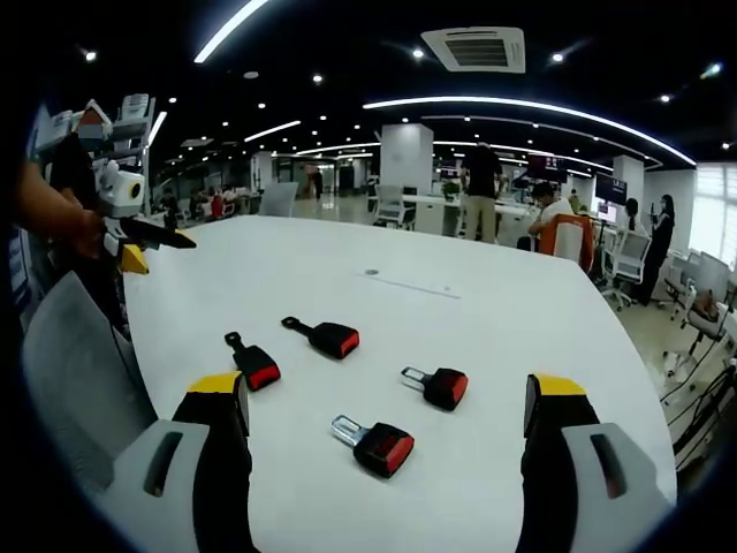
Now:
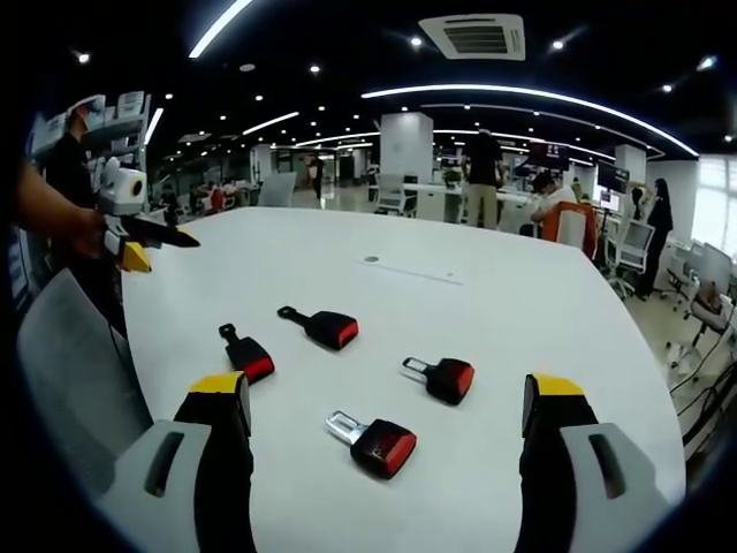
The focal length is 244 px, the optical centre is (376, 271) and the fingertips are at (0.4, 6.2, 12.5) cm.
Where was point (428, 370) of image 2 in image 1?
[425, 379]
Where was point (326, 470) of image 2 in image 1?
[328, 470]
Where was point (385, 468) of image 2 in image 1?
[385, 467]
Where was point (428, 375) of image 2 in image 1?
[425, 383]
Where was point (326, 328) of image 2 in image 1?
[329, 339]
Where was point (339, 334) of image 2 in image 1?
[341, 344]
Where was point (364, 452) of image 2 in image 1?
[366, 452]
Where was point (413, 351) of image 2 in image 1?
[411, 362]
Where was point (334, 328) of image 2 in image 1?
[336, 339]
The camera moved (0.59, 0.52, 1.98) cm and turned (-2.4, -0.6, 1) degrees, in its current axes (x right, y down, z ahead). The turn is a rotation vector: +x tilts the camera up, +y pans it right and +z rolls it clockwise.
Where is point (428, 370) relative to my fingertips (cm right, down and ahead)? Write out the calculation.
Match in image 1: (425, 379)
Lens distortion: small
With the camera's turn undone = (425, 379) rotated by (2.4, 0.6, -1) degrees = (429, 366)
Disparity in y = 366 - 370 = -4 px, too small to triangulate
Estimated depth ≈ 27.8 cm
Right of the camera ≈ 6.5 cm
Down from the camera ≈ 12.2 cm
Offset = (right, down, depth) - fingertips = (6.5, 12.2, 27.8) - (0.4, 6.2, 12.5) = (6.1, 6.0, 15.3) cm
Between the fingers? no
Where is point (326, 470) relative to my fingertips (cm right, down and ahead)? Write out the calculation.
Match in image 1: (328, 470)
Lens distortion: too large to triangulate
Estimated depth ≈ 16.6 cm
Right of the camera ≈ -4.6 cm
Down from the camera ≈ 18.5 cm
Offset = (right, down, depth) - fingertips = (-4.6, 18.5, 16.6) - (0.4, 6.2, 12.5) = (-5.0, 12.3, 4.1) cm
Between the fingers? no
